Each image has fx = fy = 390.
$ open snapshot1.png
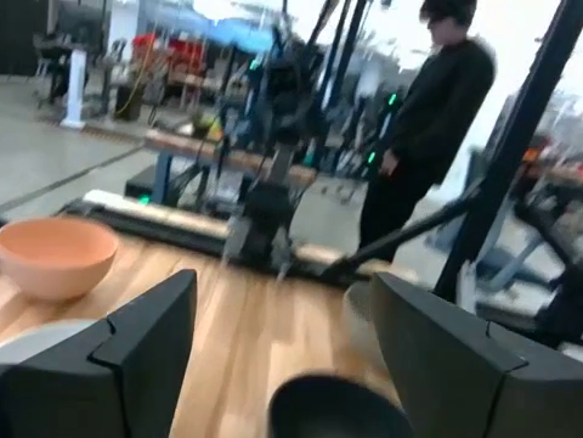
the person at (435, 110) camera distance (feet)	5.0
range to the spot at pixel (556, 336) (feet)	2.6
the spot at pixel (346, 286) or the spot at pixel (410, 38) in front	spot at pixel (346, 286)
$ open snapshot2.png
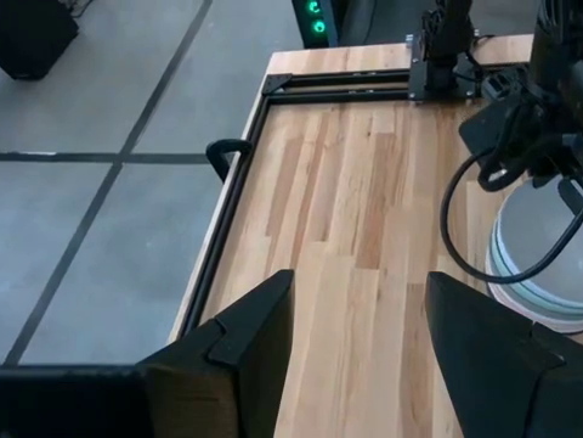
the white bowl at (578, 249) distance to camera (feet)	1.4
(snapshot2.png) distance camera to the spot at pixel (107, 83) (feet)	9.3
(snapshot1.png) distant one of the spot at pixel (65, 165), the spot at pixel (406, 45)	spot at pixel (406, 45)
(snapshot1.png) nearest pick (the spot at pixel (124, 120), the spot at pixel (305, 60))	spot at pixel (305, 60)
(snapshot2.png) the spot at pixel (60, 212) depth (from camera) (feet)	7.3
